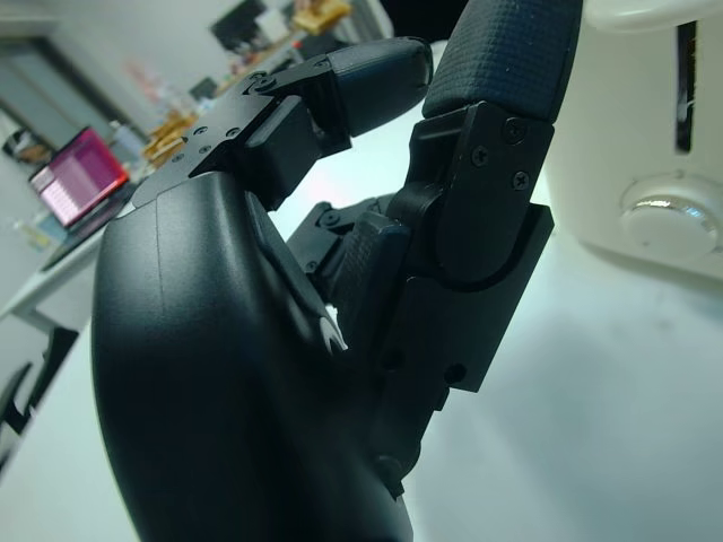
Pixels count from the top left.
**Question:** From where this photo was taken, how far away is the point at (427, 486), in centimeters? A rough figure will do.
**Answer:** approximately 14 cm

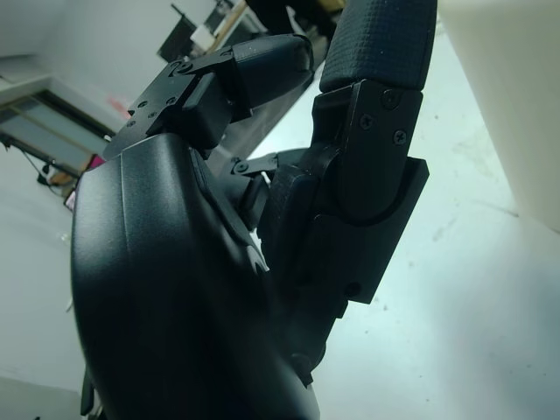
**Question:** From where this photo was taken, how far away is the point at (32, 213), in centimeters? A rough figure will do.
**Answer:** approximately 265 cm

